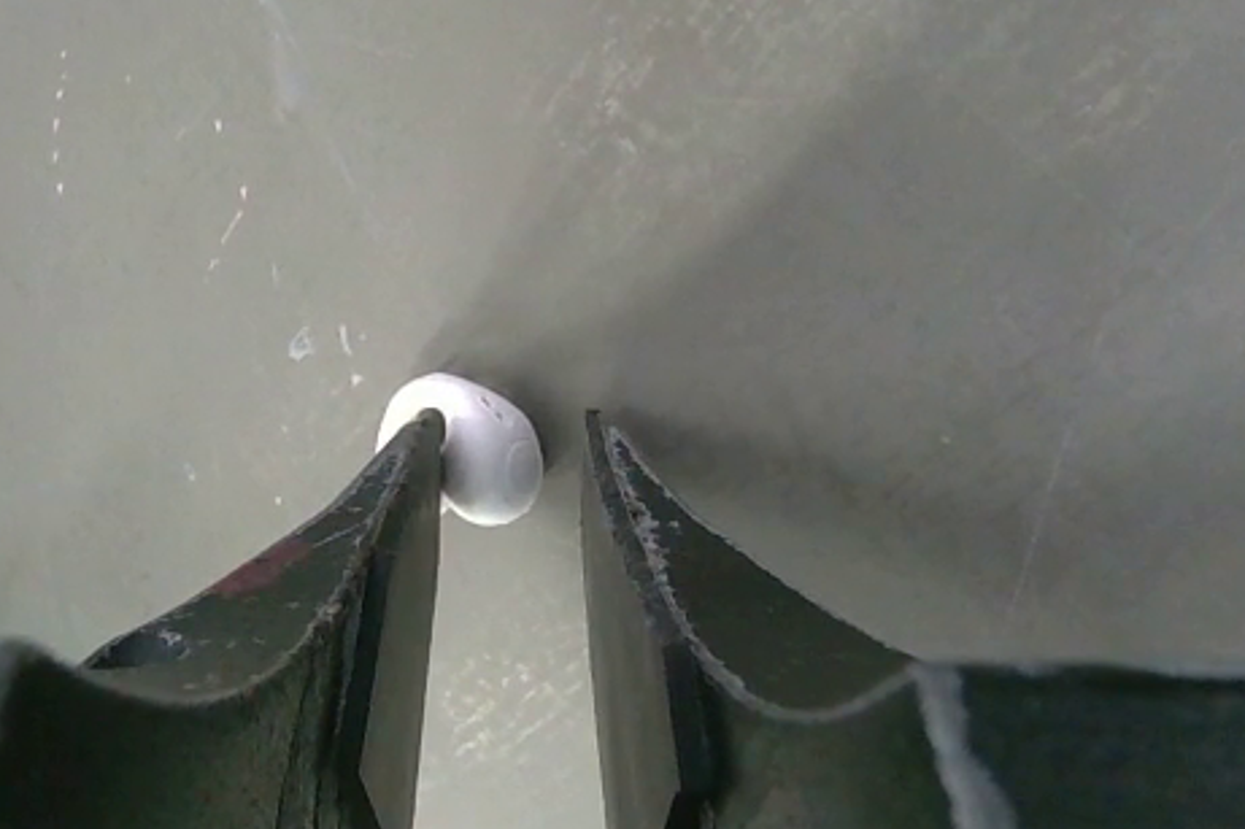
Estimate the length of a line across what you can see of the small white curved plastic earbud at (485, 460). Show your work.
Physical size ~ 2.7 cm
Edges: (402, 387), (534, 503)
Apparent size = sqrt((534 - 402)**2 + (503 - 387)**2) = 176 px
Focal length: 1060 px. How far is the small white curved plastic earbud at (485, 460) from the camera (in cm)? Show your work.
Depth = focal length * physical size / apparent size = 1060 * 2.7 / 176 = 16.3 cm
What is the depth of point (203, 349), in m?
0.194
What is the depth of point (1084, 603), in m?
0.120
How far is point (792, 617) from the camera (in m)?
0.082
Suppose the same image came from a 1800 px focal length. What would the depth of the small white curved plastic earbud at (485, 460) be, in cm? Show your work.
Depth = focal length * physical size / apparent size = 1800 * 2.7 / 176 = 27.6 cm
